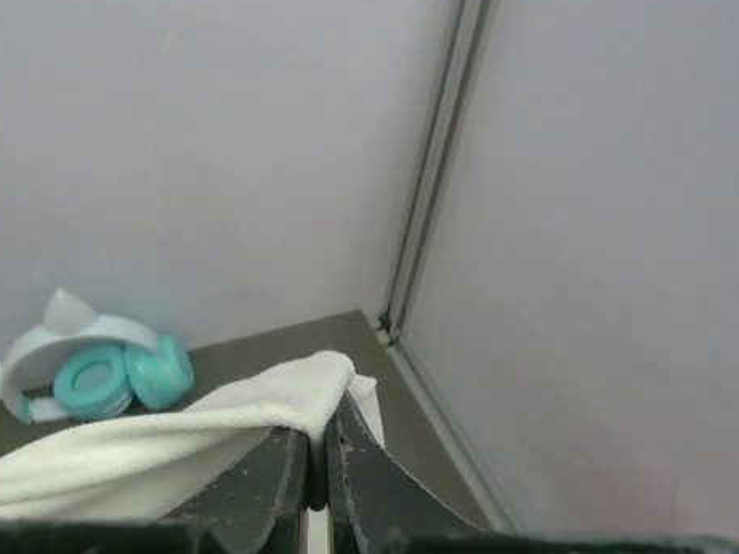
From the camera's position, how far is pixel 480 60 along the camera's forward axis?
0.63m

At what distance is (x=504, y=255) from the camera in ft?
2.13

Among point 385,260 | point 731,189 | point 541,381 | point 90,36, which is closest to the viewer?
point 731,189

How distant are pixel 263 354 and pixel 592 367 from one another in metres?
0.40

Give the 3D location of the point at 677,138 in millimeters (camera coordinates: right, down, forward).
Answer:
(213, -96, 452)

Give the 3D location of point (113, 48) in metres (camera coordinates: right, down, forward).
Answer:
(-0.202, -0.180, 0.493)

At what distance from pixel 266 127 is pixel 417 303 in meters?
0.33

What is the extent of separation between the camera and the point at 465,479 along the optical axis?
2.322 feet

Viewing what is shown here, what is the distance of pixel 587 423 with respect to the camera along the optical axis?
22.87 inches

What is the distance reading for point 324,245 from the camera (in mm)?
751

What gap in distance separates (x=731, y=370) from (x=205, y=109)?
469 millimetres

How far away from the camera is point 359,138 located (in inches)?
26.18

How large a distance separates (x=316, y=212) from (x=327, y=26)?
0.21 metres

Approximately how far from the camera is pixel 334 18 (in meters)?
0.56

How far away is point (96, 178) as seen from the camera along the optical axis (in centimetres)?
56.1

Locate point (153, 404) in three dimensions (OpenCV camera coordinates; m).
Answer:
(-0.238, 0.140, 0.669)

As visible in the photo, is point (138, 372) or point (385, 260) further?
point (385, 260)

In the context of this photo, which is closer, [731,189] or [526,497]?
[731,189]

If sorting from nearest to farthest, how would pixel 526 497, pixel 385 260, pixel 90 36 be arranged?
pixel 90 36 < pixel 526 497 < pixel 385 260

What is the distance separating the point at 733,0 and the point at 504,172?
0.823 ft

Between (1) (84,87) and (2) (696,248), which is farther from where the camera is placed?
(1) (84,87)

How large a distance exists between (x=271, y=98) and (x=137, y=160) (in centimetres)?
13.6

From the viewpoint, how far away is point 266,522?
0.236ft
